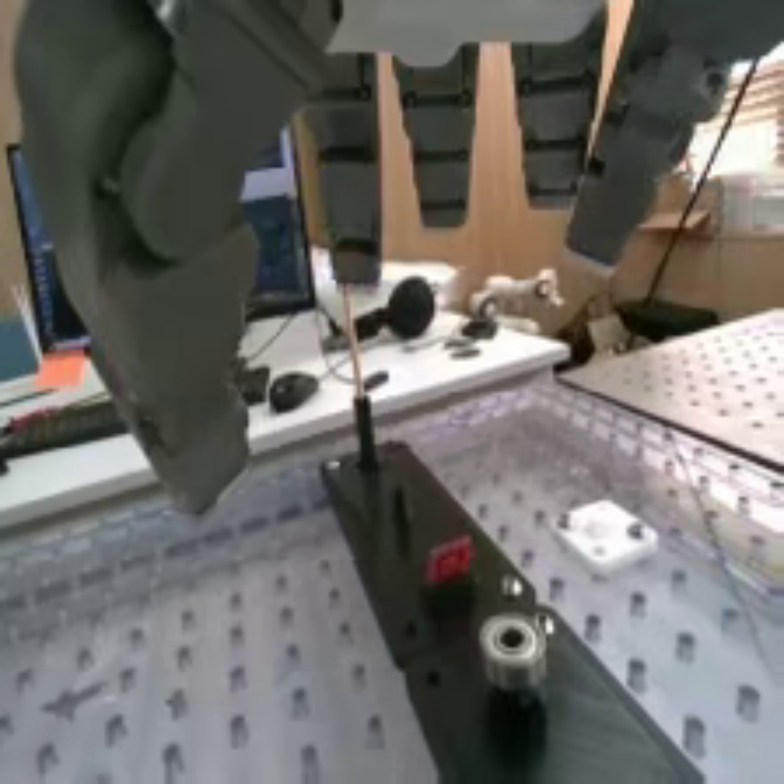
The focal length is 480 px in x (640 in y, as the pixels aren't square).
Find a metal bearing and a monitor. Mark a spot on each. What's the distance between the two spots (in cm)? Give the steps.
Metal bearing: at (512, 645), depth ~ 17.6 cm
Monitor: at (271, 190), depth ~ 99.5 cm
Gap in the image plane ~ 49.0 cm
Depth gap = 99.5 - 17.6 = 81.9 cm
Straight-line distance = sqrt(gap in the image plane**2 + depth gap**2) = sqrt(49.0**2 + 81.9**2) = 95.4 cm
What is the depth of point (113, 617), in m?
0.261
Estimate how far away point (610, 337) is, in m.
2.633
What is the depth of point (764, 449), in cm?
31.0
